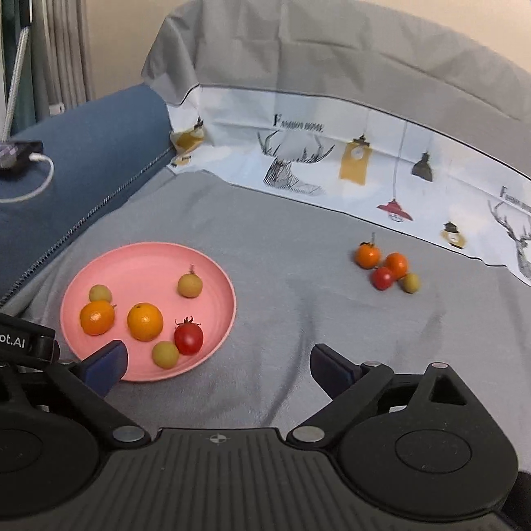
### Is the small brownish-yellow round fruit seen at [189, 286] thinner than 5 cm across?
Yep.

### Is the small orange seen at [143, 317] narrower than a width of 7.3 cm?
Yep.

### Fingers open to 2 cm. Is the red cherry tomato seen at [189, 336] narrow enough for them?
Nope.

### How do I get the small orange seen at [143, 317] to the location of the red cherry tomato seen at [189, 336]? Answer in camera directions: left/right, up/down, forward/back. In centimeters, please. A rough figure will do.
right 5 / down 2 / back 0

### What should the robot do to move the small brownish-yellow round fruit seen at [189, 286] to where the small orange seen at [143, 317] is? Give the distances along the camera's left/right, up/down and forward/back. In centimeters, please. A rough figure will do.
left 4 / down 3 / back 5

